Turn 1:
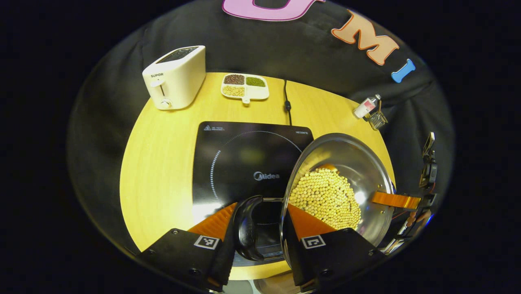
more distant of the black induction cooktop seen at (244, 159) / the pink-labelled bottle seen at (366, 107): the pink-labelled bottle
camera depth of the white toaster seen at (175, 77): 19 cm
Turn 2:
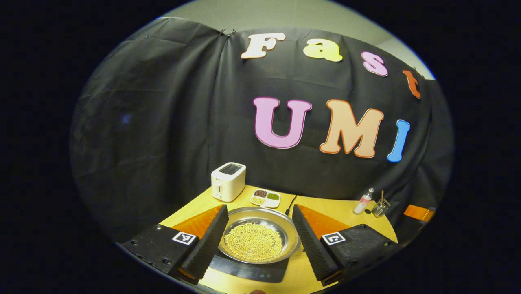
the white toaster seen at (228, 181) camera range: 54 cm
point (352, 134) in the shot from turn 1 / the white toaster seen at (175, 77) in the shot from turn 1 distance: 61 cm
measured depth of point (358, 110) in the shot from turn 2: 48 cm
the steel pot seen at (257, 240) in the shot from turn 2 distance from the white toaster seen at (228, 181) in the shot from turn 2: 31 cm
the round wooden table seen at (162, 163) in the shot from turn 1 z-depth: 22 cm
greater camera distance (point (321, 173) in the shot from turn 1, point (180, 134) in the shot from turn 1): point (180, 134) in the shot from turn 1
